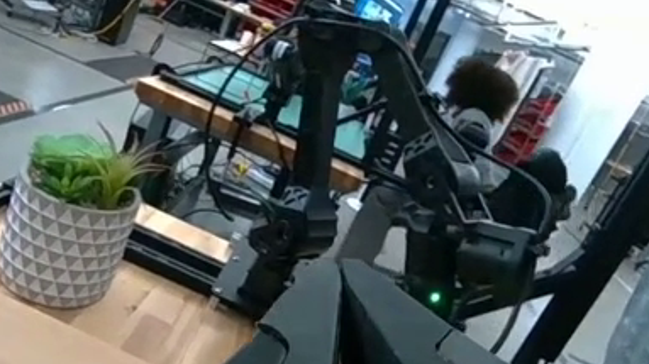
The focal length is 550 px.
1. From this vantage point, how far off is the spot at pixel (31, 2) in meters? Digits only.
5.13
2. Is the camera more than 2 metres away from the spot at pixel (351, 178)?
no
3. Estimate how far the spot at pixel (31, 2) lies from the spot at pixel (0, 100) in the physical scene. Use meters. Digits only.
2.44
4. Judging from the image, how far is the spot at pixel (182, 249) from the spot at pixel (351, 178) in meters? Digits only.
0.81
